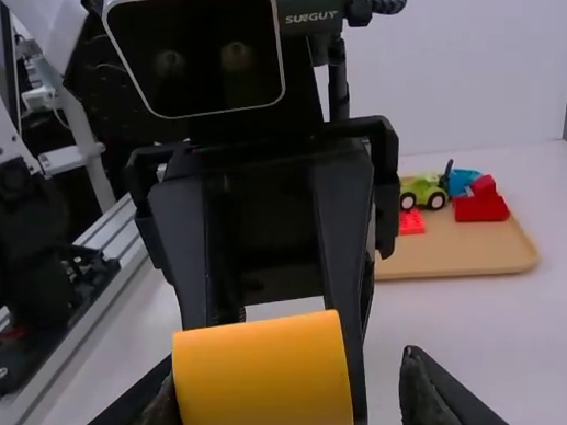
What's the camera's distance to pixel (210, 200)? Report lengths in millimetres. about 140 millimetres
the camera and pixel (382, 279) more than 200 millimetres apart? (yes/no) yes
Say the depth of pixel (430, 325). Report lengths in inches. about 16.5 inches
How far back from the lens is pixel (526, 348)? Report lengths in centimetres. about 37.3 centimetres
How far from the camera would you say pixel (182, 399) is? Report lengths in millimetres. about 83 millimetres
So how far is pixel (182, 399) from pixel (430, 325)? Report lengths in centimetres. about 38.1 centimetres
